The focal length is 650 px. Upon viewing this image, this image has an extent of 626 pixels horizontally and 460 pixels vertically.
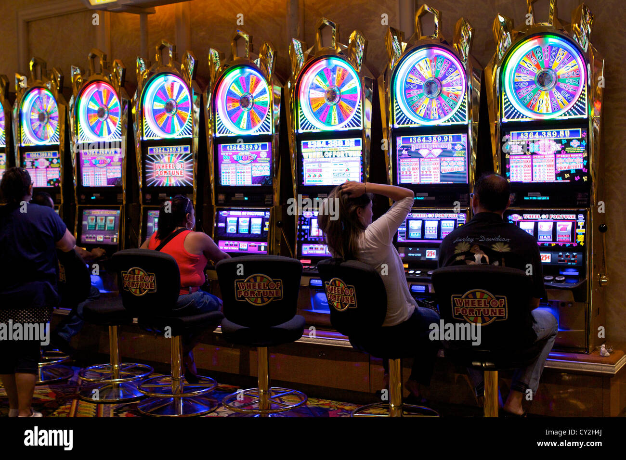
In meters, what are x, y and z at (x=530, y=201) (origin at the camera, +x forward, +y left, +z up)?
(3.96, -1.33, 0.17)

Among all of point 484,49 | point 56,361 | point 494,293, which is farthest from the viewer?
point 56,361

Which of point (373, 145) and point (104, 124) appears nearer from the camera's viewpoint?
point (373, 145)

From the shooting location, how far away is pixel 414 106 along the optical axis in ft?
14.1

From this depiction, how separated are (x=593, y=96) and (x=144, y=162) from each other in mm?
3579

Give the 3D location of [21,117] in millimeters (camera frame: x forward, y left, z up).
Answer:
(6543, 2929, 1136)

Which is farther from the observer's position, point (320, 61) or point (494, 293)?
point (320, 61)

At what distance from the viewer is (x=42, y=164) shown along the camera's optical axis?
253 inches

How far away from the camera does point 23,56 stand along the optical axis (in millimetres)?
7188

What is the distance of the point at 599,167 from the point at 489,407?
1.67 meters

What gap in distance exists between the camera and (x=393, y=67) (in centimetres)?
436

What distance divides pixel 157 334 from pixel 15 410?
1.00 meters

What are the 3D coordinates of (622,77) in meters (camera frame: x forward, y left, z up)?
(4.23, -2.01, 0.99)

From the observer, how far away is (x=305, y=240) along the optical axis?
4.68 m

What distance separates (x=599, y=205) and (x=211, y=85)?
118 inches

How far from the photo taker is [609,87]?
428 centimetres

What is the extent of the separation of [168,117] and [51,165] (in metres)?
1.66

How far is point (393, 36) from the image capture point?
14.4 ft

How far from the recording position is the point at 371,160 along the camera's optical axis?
470 cm

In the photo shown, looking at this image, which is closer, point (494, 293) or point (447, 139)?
point (494, 293)

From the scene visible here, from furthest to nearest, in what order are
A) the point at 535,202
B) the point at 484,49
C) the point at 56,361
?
1. the point at 56,361
2. the point at 484,49
3. the point at 535,202

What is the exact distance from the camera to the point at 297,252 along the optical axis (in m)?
4.71

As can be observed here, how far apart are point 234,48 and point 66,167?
241cm
